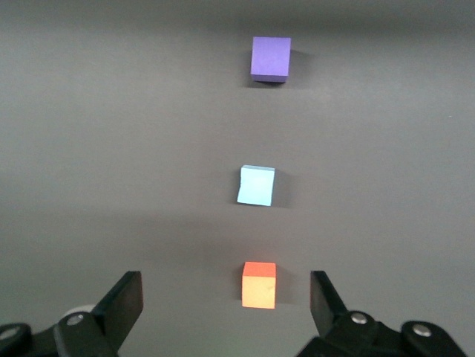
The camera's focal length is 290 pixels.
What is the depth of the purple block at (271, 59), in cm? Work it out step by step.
True size ≈ 6.2 cm
Edge pixels: (251, 58), (289, 60)
Size in the image = sqrt((289 - 251)^2 + (60 - 58)^2) = 38 px
Depth = focal length * true size / size in the image = 290 * 6.2 / 38 = 47.3 cm
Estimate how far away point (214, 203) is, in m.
0.575
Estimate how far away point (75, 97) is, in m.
0.573
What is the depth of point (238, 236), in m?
0.579
